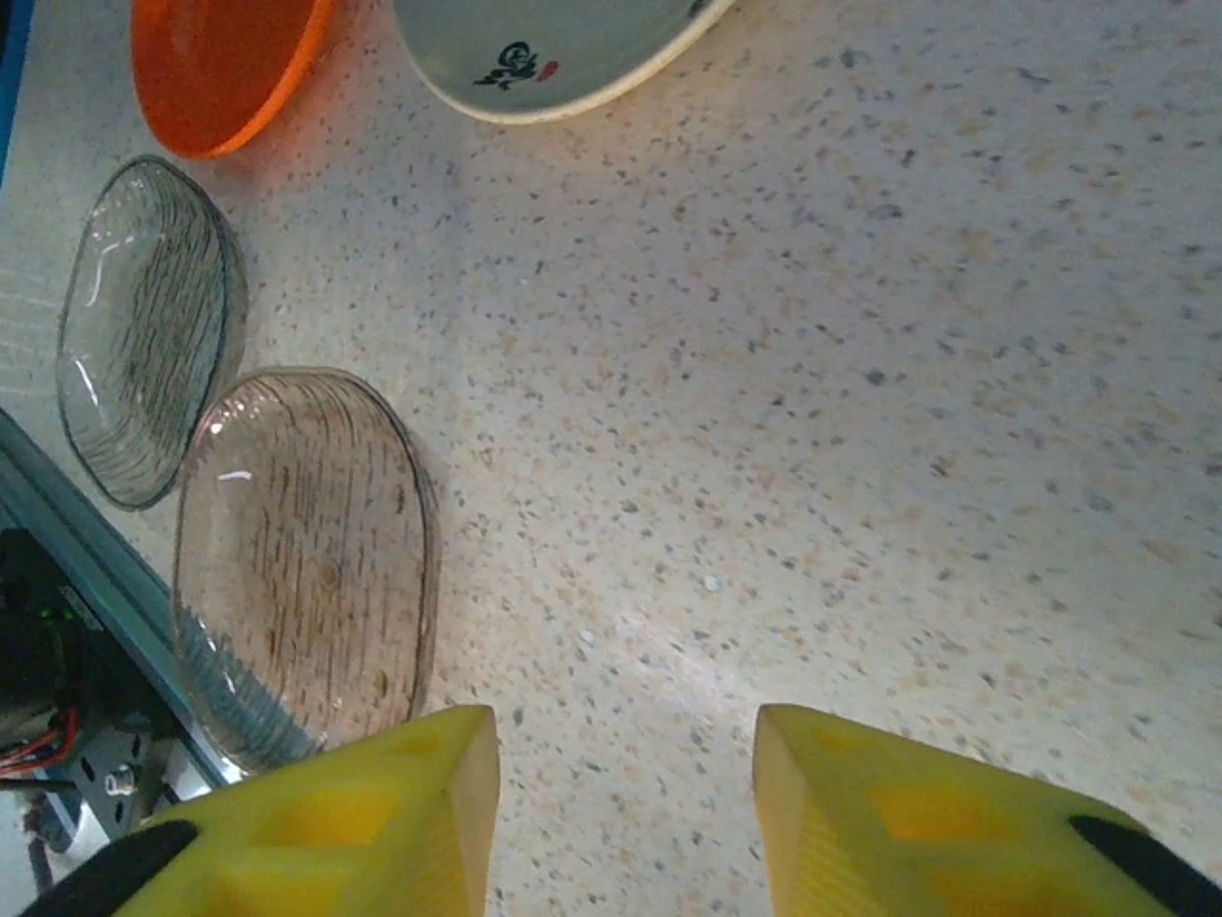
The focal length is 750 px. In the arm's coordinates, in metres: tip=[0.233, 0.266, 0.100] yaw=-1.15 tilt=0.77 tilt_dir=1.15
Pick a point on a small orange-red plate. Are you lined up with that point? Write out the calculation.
Small orange-red plate: at (220, 65)
Where the gripper would land if lowered vertically: (840, 648)
Error right in the image ≈ -0.251 m
Error up in the image ≈ 0.226 m
Image right, in the arm's axes = (cos(yaw), sin(yaw)) = (cos(-1.15), sin(-1.15)) = (0.408, -0.913)
Image up, in the arm's axes = (-sin(yaw), cos(yaw)) = (0.913, 0.408)
Move = error right × image right + error up × image up = -0.251 × (0.408, -0.913) + 0.226 × (0.913, 0.408) = (0.104, 0.321) m
Goal = tip + move = (0.233, 0.266) + (0.104, 0.321) = (0.337, 0.587) m
Length of the move = √(0.104² + 0.321²) = 0.337 m
Lined up (within 0.02 m)? 0.337 ≥ 0.02, so no
